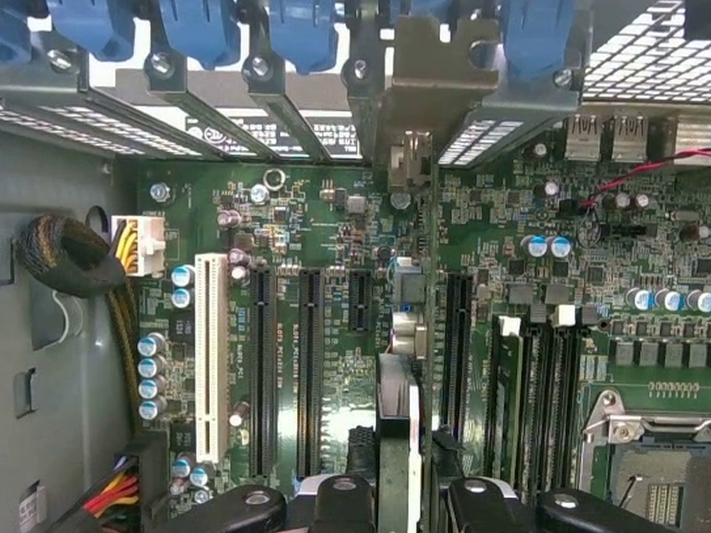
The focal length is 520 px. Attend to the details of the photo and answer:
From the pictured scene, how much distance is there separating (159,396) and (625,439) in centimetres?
20.1

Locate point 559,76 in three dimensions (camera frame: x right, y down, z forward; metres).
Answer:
(0.041, -0.038, 0.103)

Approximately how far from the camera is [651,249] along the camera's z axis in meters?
0.211

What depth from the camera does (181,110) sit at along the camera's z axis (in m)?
0.134

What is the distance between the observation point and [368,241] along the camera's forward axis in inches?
8.53

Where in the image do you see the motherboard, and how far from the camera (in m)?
(613, 265), 0.212 m

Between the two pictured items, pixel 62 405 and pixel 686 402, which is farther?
pixel 686 402

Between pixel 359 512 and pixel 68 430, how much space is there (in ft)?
0.467

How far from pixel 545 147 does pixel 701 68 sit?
0.225 ft

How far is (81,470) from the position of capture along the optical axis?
19.5cm

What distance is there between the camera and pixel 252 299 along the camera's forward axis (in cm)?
21.8

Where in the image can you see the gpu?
[402,397]

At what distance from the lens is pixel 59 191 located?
0.592 feet

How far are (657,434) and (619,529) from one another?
154 mm

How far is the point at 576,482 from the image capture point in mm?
217

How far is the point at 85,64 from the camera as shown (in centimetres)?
10.8

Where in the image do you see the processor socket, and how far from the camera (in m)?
(672, 441), 0.214 m

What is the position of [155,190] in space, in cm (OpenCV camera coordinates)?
(-8.3, -3.2, 21.9)
